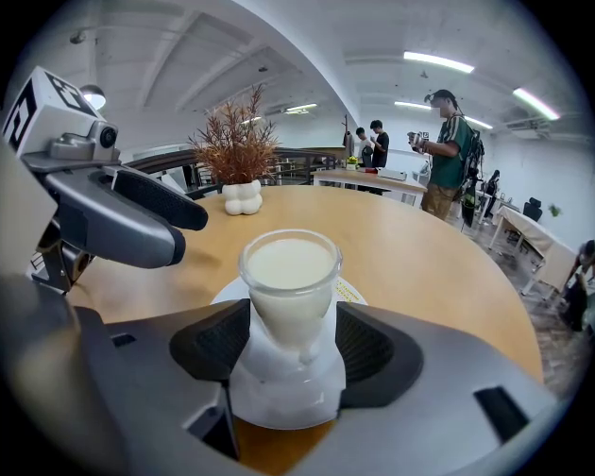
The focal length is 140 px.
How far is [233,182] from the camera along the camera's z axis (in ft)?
1.038

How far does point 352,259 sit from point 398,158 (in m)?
6.441

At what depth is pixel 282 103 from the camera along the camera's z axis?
13.532 feet

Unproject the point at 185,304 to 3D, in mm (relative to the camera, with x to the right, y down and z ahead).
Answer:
(-126, 76, 128)

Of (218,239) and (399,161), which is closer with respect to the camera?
(218,239)

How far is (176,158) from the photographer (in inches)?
19.97

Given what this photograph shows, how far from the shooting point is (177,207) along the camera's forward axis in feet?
0.348

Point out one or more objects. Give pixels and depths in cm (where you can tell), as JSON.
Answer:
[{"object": "dish", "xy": [352, 292], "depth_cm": 13.7}, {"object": "cup", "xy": [290, 281]}]

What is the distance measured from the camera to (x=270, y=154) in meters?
0.322

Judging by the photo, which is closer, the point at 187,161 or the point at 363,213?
the point at 363,213

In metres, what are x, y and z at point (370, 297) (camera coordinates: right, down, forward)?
(0.083, 0.068, 0.145)

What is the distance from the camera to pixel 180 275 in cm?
16.6

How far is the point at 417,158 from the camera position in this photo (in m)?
3.987

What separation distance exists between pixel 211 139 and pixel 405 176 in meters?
1.616

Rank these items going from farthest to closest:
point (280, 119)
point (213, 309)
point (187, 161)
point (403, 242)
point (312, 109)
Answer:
point (280, 119) → point (312, 109) → point (187, 161) → point (403, 242) → point (213, 309)

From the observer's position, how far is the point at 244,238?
0.842ft

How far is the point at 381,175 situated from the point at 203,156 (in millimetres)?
1450

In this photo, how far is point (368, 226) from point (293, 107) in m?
6.291
